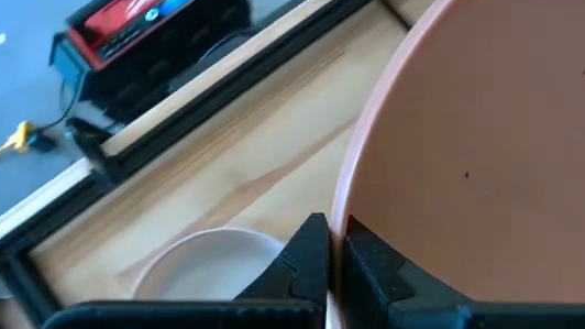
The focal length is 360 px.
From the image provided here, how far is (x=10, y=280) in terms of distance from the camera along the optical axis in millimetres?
323

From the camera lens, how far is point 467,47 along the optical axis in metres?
0.111

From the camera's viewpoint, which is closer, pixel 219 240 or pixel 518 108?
pixel 518 108

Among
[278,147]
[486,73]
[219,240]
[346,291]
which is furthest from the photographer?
[278,147]

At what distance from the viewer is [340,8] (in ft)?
1.230

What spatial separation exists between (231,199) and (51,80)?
1.286 metres

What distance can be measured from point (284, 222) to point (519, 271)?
0.234 metres

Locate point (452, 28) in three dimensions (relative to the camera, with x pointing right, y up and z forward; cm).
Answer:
(4.8, 4.1, 10.6)

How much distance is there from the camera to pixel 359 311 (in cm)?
7.6

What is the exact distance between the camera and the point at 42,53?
1.320 meters

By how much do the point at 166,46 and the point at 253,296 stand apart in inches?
40.06

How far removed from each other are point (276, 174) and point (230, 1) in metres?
0.808

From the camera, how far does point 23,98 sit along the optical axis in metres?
1.288

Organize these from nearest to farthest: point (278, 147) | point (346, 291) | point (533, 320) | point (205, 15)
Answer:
point (533, 320), point (346, 291), point (278, 147), point (205, 15)

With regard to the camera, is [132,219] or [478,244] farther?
[132,219]

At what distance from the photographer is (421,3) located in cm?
39.4

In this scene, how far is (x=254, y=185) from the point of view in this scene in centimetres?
35.7

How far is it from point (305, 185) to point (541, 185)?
23.7 cm

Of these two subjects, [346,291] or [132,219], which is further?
[132,219]

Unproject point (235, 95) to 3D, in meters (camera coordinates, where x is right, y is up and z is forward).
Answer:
(-0.058, 0.072, 0.372)

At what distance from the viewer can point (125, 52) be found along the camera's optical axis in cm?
88.0

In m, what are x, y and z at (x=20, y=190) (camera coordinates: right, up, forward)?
(-0.909, -0.089, 1.202)

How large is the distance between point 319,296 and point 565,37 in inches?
5.15
